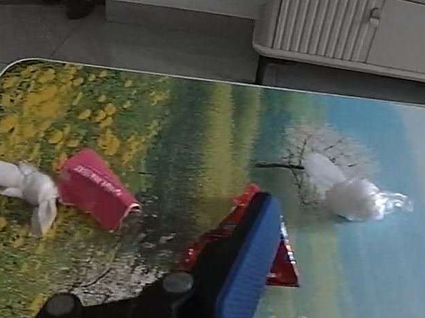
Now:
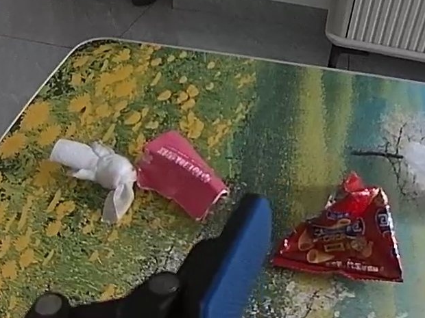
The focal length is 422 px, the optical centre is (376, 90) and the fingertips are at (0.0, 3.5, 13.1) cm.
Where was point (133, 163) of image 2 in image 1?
[55, 180]
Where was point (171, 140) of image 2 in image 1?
[88, 158]
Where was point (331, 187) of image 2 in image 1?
[234, 198]
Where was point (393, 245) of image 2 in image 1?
[287, 252]
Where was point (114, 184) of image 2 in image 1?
[38, 201]
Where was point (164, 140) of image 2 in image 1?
[81, 158]
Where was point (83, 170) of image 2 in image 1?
[11, 188]
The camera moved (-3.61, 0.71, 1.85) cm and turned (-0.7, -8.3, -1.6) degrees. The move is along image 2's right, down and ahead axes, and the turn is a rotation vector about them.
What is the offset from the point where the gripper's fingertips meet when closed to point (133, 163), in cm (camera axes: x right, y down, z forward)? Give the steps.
In image 1: (55, 180)
Lens distortion: too large to triangulate
Depth ≈ 29.5 cm
Right of the camera ≈ -19.5 cm
Down from the camera ≈ 5.9 cm
From the fingertips = (right, down, depth) − fingertips = (-19.5, 5.9, 29.5) − (0.0, 3.5, 13.1) = (-19.5, 2.4, 16.4) cm
Would the fingertips close on that exact spot? no
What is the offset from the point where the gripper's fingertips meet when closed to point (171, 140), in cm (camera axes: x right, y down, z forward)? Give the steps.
In image 1: (88, 158)
Lens distortion: too large to triangulate
Depth ≈ 28.9 cm
Right of the camera ≈ -15.4 cm
Down from the camera ≈ 3.8 cm
From the fingertips = (right, down, depth) − fingertips = (-15.4, 3.8, 28.9) − (0.0, 3.5, 13.1) = (-15.4, 0.3, 15.8) cm
Would the fingertips close on that exact spot? no
